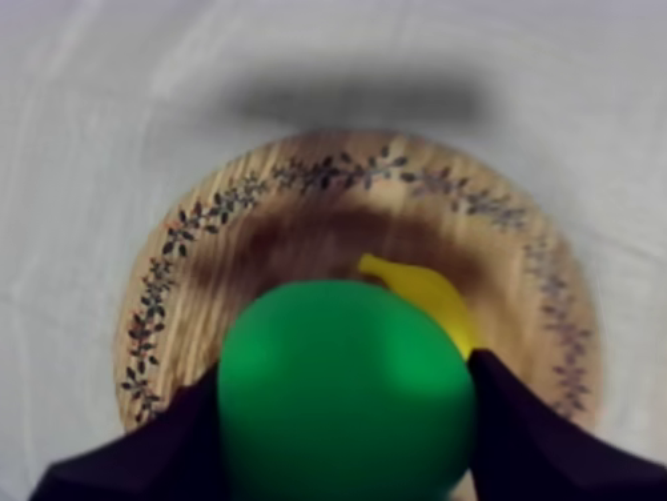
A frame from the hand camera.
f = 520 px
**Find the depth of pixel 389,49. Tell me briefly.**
Roughly 29.8 centimeters from the viewpoint.

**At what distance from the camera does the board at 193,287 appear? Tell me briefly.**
The board at 193,287 sits about 31.2 centimeters away.

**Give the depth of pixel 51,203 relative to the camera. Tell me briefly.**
32.3 centimeters from the camera.

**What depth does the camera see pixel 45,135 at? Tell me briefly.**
That's 32.1 centimeters.

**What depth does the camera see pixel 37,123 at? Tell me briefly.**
That's 32.1 centimeters.

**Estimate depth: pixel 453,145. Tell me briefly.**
About 29.8 centimeters from the camera.

